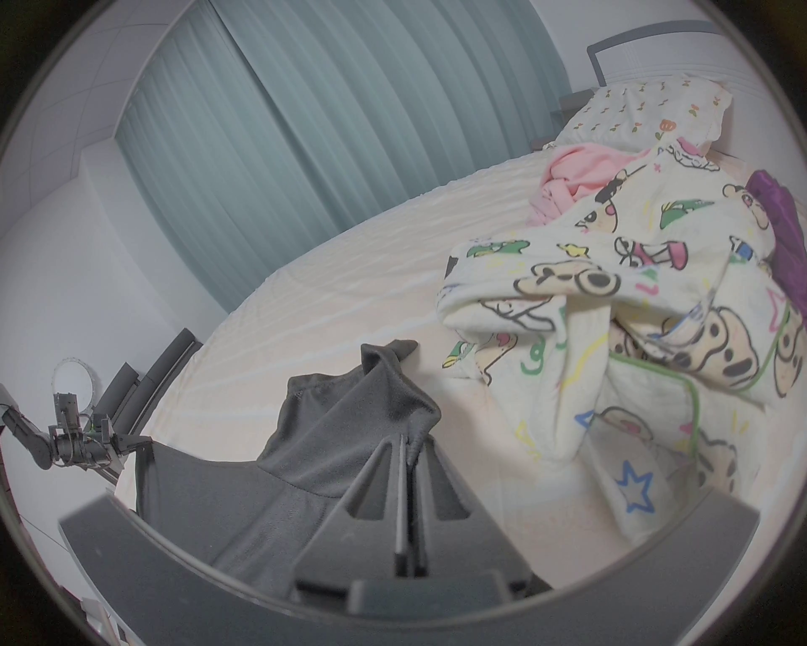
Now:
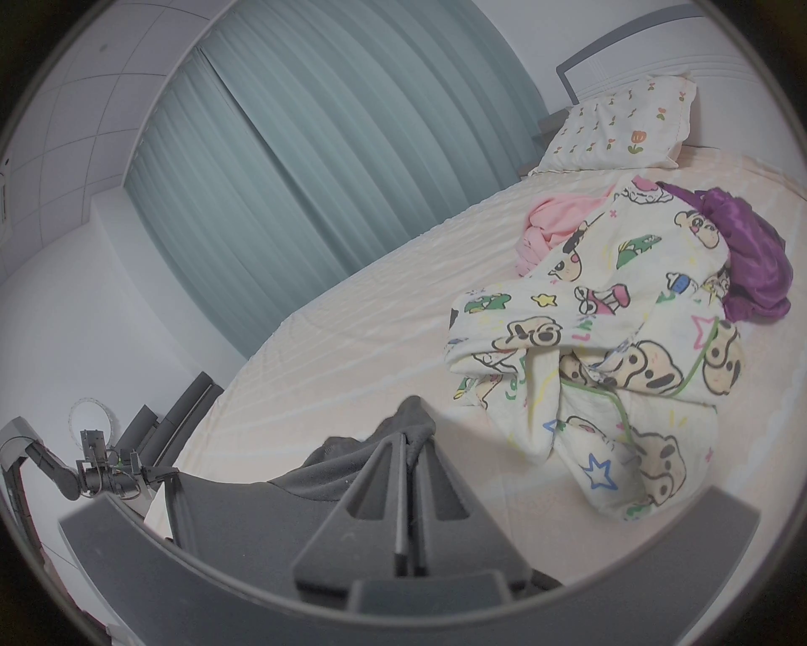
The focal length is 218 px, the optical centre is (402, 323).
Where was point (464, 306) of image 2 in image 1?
[467, 251]
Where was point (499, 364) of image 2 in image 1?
[525, 315]
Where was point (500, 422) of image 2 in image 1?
[508, 405]
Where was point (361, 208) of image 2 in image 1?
[360, 164]
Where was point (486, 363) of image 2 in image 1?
[502, 314]
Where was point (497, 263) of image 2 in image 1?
[505, 222]
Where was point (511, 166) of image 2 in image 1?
[525, 139]
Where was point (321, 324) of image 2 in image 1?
[304, 279]
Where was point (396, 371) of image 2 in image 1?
[374, 329]
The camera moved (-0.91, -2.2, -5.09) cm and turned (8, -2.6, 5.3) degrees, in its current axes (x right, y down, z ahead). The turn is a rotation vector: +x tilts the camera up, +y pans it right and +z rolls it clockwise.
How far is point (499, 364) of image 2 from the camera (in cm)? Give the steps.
In image 1: (525, 315)
Lens distortion: too large to triangulate
Estimated depth ≈ 12.5 cm
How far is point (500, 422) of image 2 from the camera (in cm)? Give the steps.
In image 1: (508, 405)
Lens distortion: too large to triangulate
Estimated depth ≈ 13.9 cm
